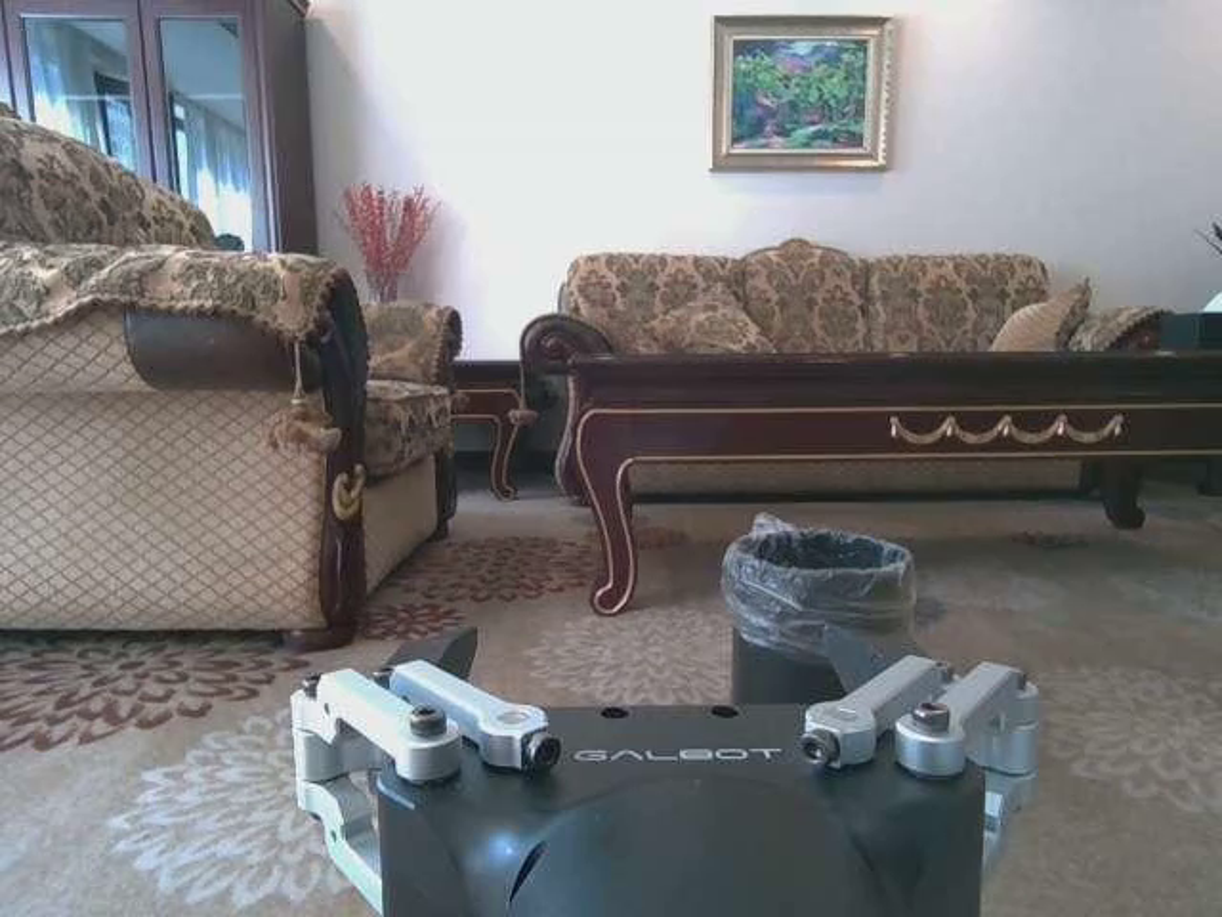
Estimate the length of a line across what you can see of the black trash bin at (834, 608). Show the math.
Physical size ≈ 21.0 cm
Opposite edges: (730, 608), (911, 608)
Apparent size = 911 - 730 = 181 px
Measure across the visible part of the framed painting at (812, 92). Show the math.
Physical size ≈ 77.8 cm
Opposite edges: (715, 92), (890, 92)
Apparent size = 890 - 715 = 175 px
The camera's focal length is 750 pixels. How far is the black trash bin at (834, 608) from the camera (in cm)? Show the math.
Distance from the camera = focal length · physical size / apparent size = 750 · 21.0 / 181 = 87.0 cm
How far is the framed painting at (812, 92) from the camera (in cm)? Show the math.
Distance from the camera = focal length · physical size / apparent size = 750 · 77.8 / 175 = 333.4 cm
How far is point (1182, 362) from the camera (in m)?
1.410
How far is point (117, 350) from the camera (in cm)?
108.3
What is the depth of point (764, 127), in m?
3.341
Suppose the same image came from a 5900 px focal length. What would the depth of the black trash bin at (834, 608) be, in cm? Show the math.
Distance from the camera = focal length · physical size / apparent size = 5900 · 21.0 / 181 = 684.5 cm
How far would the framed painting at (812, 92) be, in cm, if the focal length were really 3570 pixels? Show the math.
Distance from the camera = focal length · physical size / apparent size = 3570 · 77.8 / 175 = 1587.1 cm
